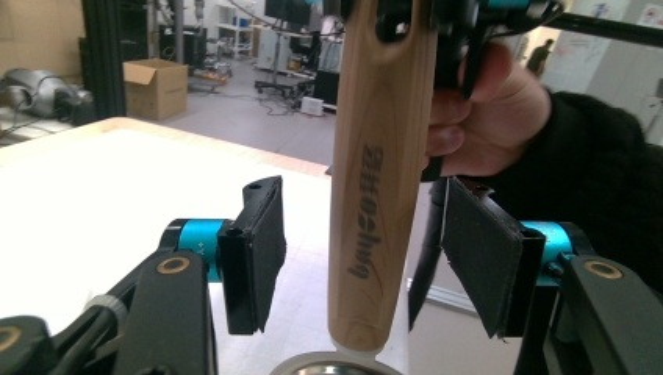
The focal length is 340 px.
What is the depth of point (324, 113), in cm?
349.1
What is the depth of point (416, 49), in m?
0.081
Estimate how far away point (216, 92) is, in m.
3.409
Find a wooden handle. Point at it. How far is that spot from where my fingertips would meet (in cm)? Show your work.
Where the fingertips would meet: pixel (360, 209), depth ≈ 11.4 cm
Wooden handle: pixel (379, 164), depth ≈ 8.9 cm
Ahead = object depth - fingertip depth = 8.9 - 11.4 = -2.5 cm
Right of the fingertips ≈ 0.3 cm
Down from the fingertips ≈ -1.3 cm
Straight-line distance = sqrt(ahead^2 + right^2 + down^2) = sqrt((-2.5)^2 + 0.3^2 + (-1.3)^2) = 2.8 cm
